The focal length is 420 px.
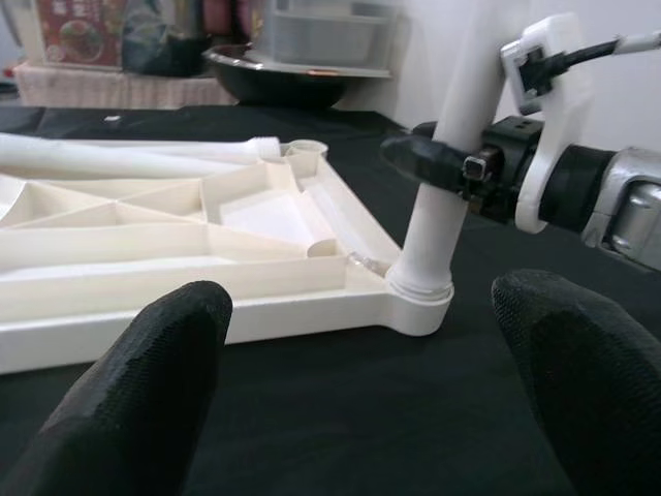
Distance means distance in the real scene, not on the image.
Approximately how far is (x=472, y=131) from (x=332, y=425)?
0.663 feet

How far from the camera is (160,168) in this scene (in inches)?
18.39

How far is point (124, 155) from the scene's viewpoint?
18.09 inches

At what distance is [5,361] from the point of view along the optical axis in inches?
10.26

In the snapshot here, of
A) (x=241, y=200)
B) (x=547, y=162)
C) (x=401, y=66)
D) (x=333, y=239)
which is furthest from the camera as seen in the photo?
(x=401, y=66)

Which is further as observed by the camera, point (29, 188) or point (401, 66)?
point (401, 66)

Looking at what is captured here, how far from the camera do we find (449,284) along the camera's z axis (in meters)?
0.33

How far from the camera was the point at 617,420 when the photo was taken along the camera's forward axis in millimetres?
63

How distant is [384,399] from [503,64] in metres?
0.22

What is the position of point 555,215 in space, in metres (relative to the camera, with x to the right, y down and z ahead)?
(0.125, -0.016, 0.240)

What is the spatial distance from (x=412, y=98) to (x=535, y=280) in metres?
0.81

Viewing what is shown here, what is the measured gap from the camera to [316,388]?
28.1 centimetres

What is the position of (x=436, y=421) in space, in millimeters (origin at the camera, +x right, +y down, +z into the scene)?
(65, 114, 271)

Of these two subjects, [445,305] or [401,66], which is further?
[401,66]

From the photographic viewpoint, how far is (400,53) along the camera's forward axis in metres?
0.85

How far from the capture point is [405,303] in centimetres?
32.1

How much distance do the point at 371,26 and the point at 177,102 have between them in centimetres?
47.7

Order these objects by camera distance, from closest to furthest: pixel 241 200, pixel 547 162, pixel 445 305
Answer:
pixel 547 162 → pixel 445 305 → pixel 241 200

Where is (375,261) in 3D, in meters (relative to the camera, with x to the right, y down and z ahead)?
(0.033, 0.015, 0.357)

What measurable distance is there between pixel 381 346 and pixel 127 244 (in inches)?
9.27

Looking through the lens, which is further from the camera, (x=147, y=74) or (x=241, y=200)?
(x=147, y=74)

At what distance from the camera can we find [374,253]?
15.26 inches

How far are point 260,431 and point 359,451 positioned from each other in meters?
0.06
